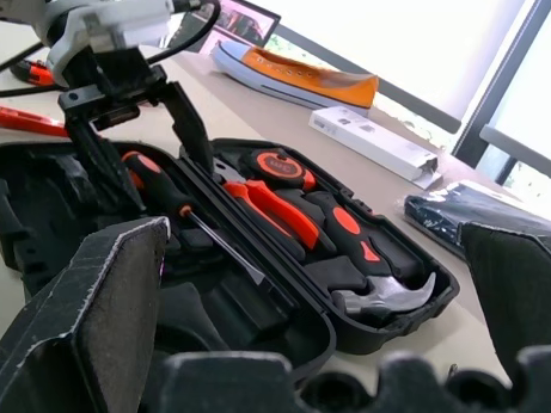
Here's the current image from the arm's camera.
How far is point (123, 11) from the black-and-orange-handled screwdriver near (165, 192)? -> Roughly 122mm.
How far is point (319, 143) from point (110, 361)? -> Roughly 592mm.
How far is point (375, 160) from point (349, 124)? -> Roughly 72mm.
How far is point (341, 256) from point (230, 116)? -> Roughly 325mm.
